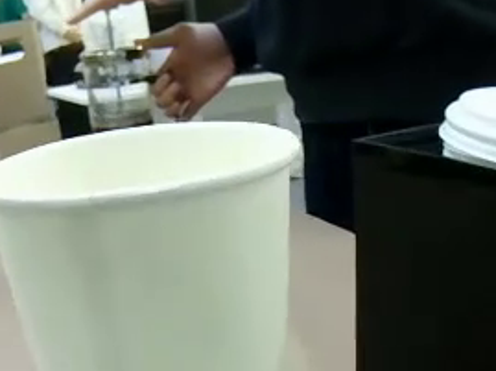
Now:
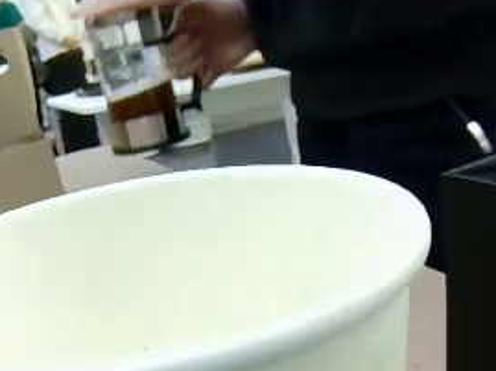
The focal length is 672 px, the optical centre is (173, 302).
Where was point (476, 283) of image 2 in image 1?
[382, 219]
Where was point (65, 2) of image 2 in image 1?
out of view
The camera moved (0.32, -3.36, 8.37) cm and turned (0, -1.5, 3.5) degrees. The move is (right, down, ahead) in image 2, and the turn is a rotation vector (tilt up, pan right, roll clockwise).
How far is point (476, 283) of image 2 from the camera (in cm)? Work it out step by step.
Match in image 1: (382, 219)
Lens distortion: too large to triangulate
Estimated depth ≈ 17.9 cm
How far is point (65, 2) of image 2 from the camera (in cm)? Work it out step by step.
Match in image 1: out of view, so can't triangulate
Estimated depth ≈ 423.5 cm
